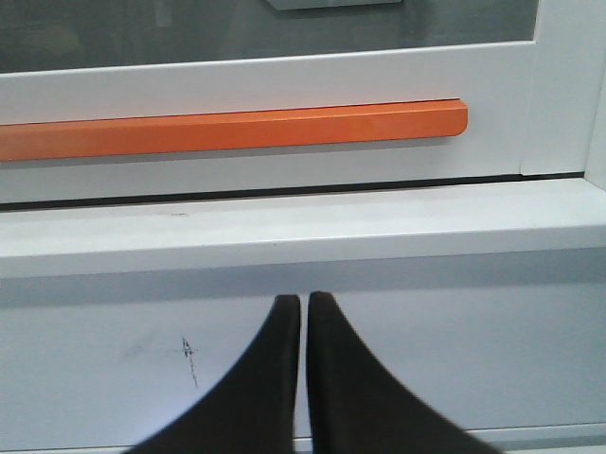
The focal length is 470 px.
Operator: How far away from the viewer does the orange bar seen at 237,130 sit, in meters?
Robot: 0.357 meters.
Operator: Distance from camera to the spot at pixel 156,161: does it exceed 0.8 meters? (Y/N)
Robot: N.
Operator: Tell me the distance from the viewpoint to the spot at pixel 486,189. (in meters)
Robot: 0.386 meters.
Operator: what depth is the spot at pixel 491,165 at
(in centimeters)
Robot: 38.6 centimeters.
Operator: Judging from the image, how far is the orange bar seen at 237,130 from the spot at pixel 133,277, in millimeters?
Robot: 134 millimeters.
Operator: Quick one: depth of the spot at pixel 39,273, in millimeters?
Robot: 343 millimeters.
